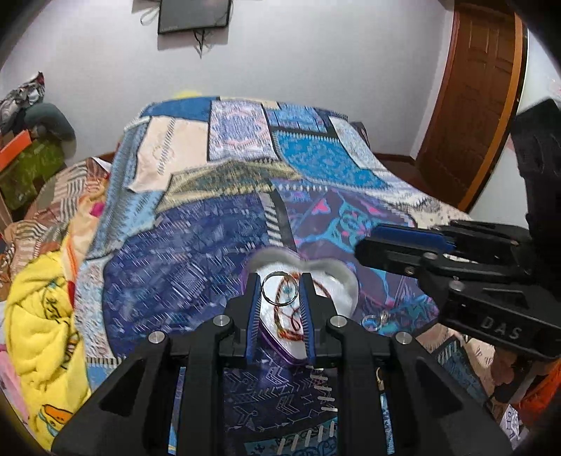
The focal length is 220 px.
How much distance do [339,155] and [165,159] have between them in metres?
0.460

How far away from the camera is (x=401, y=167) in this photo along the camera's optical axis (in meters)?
1.882

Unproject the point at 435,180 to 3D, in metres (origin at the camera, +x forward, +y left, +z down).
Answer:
(1.660, -1.490, -0.447)

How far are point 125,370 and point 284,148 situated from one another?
22.01 inches

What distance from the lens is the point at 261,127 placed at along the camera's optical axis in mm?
569

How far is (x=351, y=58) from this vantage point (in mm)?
1118

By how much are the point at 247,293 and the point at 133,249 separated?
6.65 inches

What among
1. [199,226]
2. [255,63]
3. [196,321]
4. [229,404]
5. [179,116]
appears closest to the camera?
[229,404]

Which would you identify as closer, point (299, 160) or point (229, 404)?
point (229, 404)

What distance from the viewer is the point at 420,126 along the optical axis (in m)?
1.698

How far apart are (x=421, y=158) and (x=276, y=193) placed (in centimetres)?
219.3

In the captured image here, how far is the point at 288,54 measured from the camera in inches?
40.77

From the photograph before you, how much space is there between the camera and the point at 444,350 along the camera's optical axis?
0.160 metres

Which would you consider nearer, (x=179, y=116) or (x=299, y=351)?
(x=299, y=351)

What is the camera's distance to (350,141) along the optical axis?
65.3 cm

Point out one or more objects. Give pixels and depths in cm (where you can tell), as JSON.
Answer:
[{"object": "red cord bracelet", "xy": [291, 315]}, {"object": "yellow blanket", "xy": [38, 333]}, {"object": "silver ring", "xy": [280, 288]}, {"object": "heart-shaped jewelry box", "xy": [336, 290], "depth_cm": 18.5}]

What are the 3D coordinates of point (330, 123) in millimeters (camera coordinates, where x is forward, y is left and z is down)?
(668, -168, -351)

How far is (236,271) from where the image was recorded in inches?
7.68
